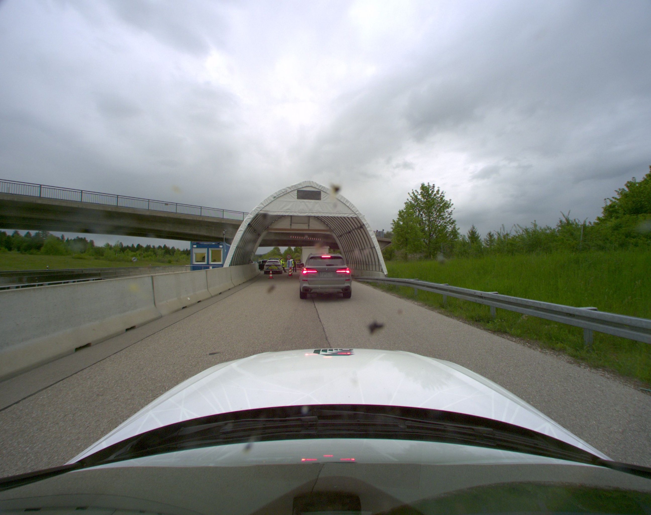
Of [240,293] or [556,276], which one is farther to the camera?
[240,293]

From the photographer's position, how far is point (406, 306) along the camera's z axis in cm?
781

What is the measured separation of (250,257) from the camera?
81.1 feet

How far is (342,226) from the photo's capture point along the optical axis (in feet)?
74.9

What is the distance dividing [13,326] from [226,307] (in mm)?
4400

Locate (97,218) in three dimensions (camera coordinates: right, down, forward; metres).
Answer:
(-23.74, -3.75, 24.83)

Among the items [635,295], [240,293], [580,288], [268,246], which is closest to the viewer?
[635,295]

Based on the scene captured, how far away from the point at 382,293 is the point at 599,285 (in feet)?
20.8

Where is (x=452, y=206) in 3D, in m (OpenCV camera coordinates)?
(15.66, -6.21, 31.22)

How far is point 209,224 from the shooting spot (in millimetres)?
30885

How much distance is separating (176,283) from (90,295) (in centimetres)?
309

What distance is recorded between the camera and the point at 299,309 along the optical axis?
831 centimetres

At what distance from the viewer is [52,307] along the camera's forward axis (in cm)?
403

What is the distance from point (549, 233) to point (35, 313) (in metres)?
20.1

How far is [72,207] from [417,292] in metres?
30.5

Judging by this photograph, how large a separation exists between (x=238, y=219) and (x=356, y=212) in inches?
786

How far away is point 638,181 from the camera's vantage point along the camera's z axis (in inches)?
580

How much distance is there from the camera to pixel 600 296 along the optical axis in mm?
5845

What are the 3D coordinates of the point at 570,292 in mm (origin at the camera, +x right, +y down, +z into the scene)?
(6124, 905, 6198)

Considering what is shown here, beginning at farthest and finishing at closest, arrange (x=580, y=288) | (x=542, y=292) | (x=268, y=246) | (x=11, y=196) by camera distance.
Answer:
1. (x=268, y=246)
2. (x=11, y=196)
3. (x=542, y=292)
4. (x=580, y=288)

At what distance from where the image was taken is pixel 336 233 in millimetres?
26077

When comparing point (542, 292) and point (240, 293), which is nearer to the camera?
point (542, 292)
